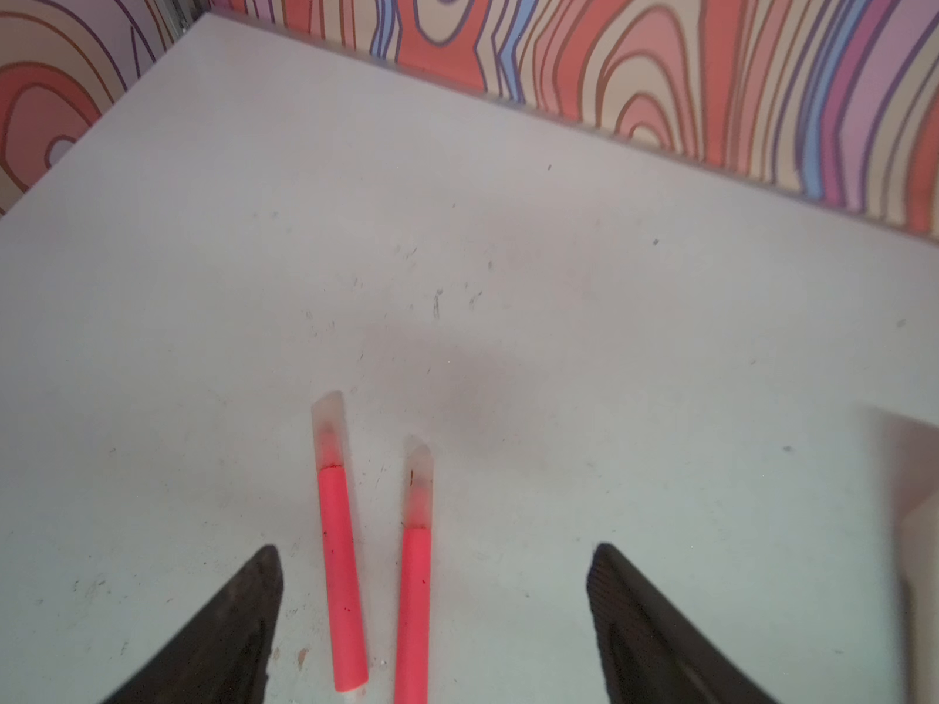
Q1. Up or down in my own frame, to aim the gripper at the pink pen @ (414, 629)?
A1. down

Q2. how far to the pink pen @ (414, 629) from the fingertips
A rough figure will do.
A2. approximately 12 centimeters

